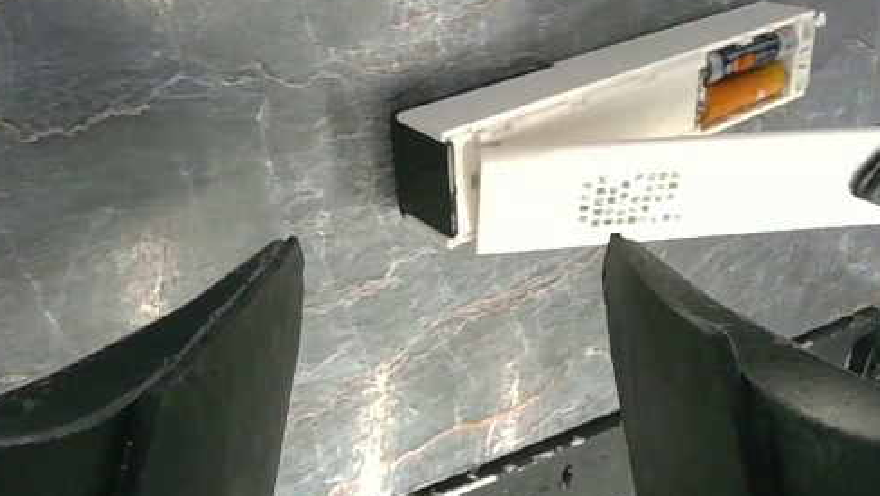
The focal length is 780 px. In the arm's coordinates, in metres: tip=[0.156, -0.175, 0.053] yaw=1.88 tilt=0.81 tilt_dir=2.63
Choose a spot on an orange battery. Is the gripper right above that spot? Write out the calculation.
Orange battery: pixel (736, 92)
Going straight down, the gripper lands at: (334, 189)
Offset right in the picture ≈ 0.123 m
Offset up in the picture ≈ 0.009 m
Picture right, in the arm's axes = (cos(yaw), sin(yaw)) = (cos(1.88), sin(1.88)) = (-0.304, 0.953)
Picture up, in the arm's axes = (-sin(yaw), cos(yaw)) = (-0.953, -0.304)
Move = offset right × picture right + offset up × picture up = 0.123 × (-0.304, 0.953) + 0.009 × (-0.953, -0.304) = (-0.046, 0.114) m
Target = tip + move = (0.156, -0.175) + (-0.046, 0.114) = (0.110, -0.061) m
Distance to move = √((-0.046)² + 0.114²) = 0.123 m
Lined up (within 0.02 m)? 0.123 ≥ 0.02, so no
